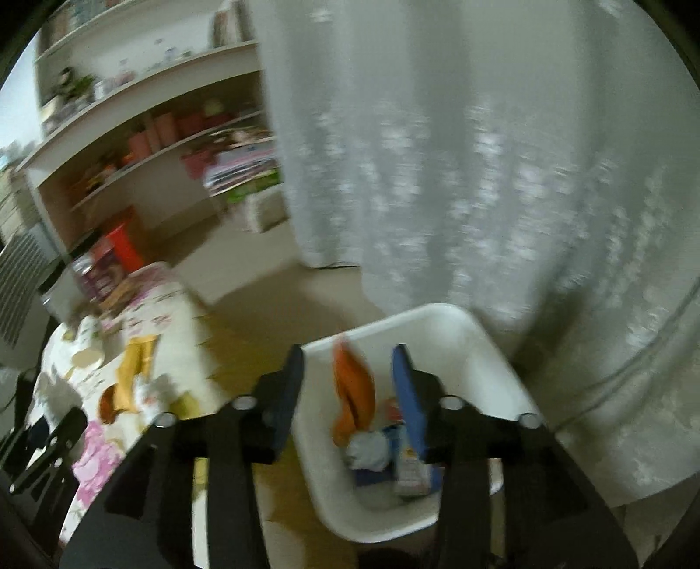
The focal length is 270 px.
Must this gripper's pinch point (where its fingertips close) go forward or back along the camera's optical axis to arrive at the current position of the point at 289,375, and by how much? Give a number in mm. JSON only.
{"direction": "back", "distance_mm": 30}

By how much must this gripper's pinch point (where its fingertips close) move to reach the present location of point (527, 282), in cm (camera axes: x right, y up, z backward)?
(19.7, 4.0, -12.6)

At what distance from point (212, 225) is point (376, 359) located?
115.1 centimetres

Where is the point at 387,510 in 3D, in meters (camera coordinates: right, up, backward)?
(0.060, -0.363, -0.320)

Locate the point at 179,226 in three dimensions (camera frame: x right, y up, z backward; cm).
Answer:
(-87.9, 30.4, -116.3)

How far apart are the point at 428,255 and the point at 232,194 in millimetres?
796

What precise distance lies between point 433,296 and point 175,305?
1.568 ft

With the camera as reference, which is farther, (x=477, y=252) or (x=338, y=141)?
(x=338, y=141)

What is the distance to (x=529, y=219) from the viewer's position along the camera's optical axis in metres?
0.220

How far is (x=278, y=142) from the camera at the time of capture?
1.774 feet

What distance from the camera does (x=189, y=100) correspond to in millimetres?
831

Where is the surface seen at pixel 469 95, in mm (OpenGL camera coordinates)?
(157, 250, -265)

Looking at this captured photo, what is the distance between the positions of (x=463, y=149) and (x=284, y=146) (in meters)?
0.399

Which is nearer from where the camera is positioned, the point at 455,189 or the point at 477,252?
the point at 455,189

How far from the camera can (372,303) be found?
0.676 meters

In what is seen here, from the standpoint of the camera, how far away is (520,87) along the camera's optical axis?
162mm

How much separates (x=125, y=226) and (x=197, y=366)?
0.861m

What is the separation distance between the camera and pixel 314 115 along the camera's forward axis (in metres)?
0.480

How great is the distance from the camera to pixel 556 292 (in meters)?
0.320

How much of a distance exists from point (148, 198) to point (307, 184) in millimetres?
976

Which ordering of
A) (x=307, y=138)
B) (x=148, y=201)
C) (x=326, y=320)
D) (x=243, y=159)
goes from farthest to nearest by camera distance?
(x=148, y=201) > (x=243, y=159) > (x=326, y=320) > (x=307, y=138)

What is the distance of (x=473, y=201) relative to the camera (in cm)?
37.3

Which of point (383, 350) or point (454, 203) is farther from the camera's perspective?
point (454, 203)

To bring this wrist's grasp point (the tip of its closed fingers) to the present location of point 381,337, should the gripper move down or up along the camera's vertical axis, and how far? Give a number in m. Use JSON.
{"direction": "down", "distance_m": 0.027}

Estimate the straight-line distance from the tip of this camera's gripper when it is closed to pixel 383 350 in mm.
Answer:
217

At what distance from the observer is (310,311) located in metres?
0.689

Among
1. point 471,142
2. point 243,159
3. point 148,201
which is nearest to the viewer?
point 471,142
